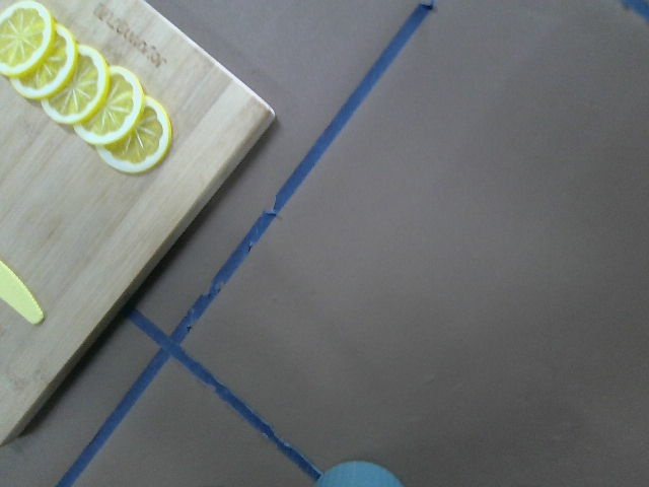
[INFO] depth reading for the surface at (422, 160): 33.7 cm
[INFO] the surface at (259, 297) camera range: 35.0 cm
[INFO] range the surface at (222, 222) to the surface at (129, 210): 6.8 cm
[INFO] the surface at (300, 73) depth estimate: 34.8 cm
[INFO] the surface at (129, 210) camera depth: 34.5 cm
